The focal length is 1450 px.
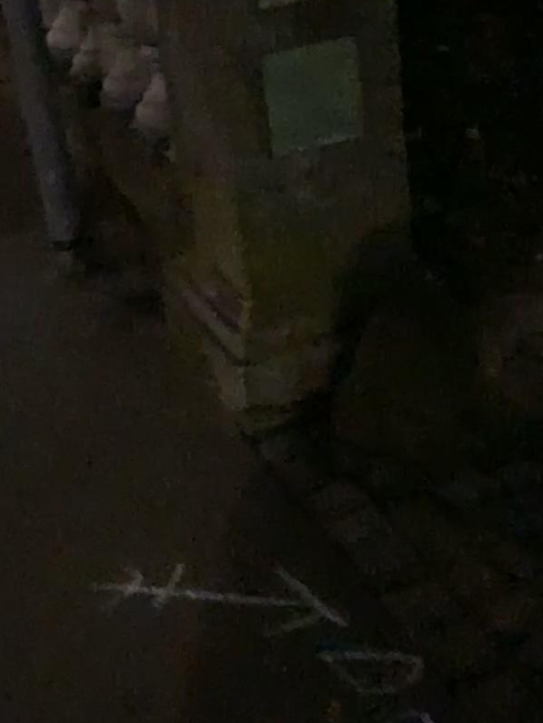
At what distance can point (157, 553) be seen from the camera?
2233 millimetres

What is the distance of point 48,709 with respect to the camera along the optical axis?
6.43 ft

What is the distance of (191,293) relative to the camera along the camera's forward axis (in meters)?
2.96

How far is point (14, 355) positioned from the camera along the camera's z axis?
114 inches

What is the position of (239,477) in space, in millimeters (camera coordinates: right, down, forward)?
(-53, 192, 2390)

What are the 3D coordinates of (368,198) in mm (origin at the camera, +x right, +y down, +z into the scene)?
(170, -285, 2529)

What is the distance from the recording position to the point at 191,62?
2.46 metres

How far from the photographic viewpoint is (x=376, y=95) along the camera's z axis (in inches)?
96.9

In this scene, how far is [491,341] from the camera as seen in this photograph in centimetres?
295

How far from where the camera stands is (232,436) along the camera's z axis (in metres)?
2.50

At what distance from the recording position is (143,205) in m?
3.18
